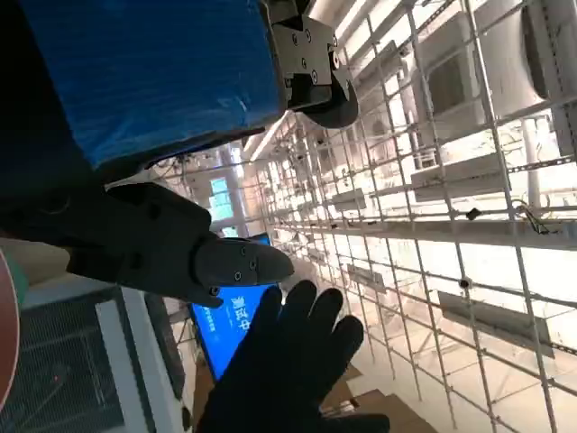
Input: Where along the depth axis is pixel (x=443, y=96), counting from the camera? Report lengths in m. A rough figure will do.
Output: 2.71 metres.
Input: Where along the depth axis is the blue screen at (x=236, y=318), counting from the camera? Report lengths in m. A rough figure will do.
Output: 1.22 metres.
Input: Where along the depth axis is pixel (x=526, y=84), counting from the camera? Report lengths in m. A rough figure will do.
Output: 2.06 metres.
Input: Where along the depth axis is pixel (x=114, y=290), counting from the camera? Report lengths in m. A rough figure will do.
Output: 1.03 metres.
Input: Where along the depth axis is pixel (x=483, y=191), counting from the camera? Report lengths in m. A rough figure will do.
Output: 2.61 metres.
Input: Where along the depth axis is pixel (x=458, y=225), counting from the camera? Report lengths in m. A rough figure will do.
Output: 2.93 metres.
